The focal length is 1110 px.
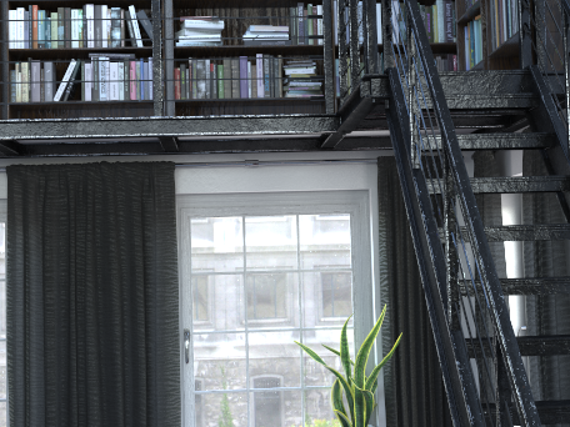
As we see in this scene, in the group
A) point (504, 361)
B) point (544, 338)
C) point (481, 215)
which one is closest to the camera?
point (504, 361)

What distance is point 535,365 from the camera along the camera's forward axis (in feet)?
16.5

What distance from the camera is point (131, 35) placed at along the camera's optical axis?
6144 millimetres

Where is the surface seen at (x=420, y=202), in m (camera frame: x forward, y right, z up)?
(3.69, 0.45, 0.04)

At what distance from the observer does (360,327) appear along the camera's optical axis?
6525 millimetres

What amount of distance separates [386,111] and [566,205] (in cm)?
83

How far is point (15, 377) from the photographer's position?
6205 mm

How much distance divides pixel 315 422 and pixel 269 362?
442mm

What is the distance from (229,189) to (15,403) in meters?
1.68

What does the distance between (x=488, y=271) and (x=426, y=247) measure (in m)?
0.86

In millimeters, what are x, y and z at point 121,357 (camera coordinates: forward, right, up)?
(6212, -905, -800)

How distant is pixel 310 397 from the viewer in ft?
21.4

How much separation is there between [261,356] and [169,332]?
0.60 meters

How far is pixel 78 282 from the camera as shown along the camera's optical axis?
6.25 meters

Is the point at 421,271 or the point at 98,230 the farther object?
the point at 98,230

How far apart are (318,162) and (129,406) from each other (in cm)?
173

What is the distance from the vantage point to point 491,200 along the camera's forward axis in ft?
19.3

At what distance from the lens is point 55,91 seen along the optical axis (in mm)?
6227

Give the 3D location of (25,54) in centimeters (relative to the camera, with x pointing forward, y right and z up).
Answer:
(620, -145, 89)

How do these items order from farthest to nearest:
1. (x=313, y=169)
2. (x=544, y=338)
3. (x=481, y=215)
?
(x=313, y=169)
(x=481, y=215)
(x=544, y=338)

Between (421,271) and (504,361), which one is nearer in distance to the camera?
(504,361)

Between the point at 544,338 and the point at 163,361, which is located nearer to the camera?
the point at 544,338

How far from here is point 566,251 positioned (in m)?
4.91
